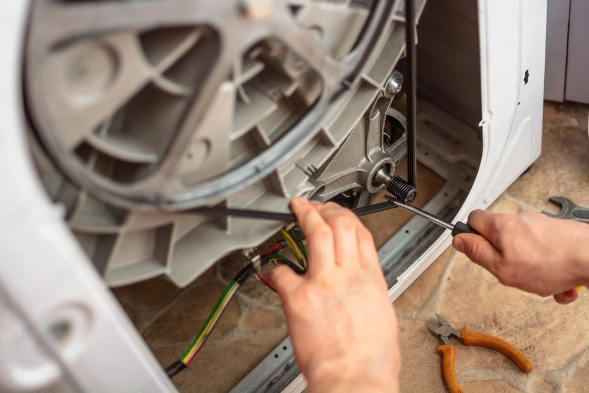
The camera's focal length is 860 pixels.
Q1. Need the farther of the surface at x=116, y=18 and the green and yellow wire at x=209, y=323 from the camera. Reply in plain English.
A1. The green and yellow wire at x=209, y=323 is the more distant one.

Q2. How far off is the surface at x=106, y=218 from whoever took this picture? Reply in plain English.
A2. Depth: 0.787m.

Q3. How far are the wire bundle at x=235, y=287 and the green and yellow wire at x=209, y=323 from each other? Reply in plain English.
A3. I get 0.049m.

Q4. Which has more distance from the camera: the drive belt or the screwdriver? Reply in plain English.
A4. Probably the screwdriver.

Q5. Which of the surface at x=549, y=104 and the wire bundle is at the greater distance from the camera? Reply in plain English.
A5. The surface at x=549, y=104 is farther.

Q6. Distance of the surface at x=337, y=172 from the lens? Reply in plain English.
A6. The depth is 1.011m.

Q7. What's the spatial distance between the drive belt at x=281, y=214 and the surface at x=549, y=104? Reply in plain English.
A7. Approximately 0.705m.

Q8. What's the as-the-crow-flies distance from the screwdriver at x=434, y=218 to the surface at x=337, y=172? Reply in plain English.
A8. About 0.126m, straight-line.

